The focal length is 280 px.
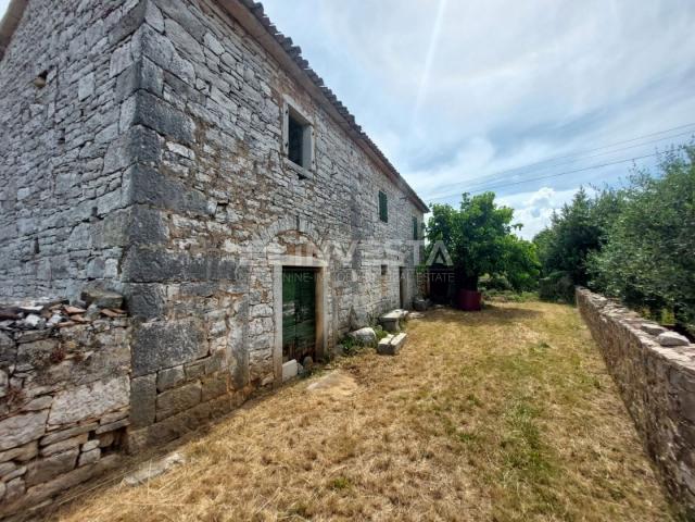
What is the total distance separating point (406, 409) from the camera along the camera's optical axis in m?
3.58

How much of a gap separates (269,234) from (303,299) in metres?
1.53

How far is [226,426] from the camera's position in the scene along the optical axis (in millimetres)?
3223

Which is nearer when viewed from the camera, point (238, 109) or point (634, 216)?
point (238, 109)

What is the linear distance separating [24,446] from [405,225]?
11.0m

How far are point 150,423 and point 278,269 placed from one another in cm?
241

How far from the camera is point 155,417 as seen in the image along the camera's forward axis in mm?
2807

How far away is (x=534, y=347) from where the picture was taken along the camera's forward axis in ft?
20.1

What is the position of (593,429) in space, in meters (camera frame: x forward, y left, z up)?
(3.09, -2.76, -1.88)

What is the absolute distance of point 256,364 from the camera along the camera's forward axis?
13.2 feet

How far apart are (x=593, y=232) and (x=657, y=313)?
8.83 meters

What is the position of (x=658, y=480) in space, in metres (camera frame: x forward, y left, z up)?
(2.33, -2.63, -1.85)

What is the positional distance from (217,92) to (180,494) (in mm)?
4294

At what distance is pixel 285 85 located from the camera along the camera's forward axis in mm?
4762

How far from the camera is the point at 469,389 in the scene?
4109 millimetres

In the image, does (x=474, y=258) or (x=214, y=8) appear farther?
(x=474, y=258)

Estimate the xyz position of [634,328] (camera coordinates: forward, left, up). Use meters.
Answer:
(3.52, -3.66, -0.86)

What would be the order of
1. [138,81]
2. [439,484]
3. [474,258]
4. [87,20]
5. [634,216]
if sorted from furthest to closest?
[474,258]
[634,216]
[87,20]
[138,81]
[439,484]

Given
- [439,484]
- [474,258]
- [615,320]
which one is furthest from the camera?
[474,258]

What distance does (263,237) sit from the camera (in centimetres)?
418

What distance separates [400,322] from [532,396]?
508 centimetres

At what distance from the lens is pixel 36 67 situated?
4117 mm

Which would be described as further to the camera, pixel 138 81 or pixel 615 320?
pixel 615 320
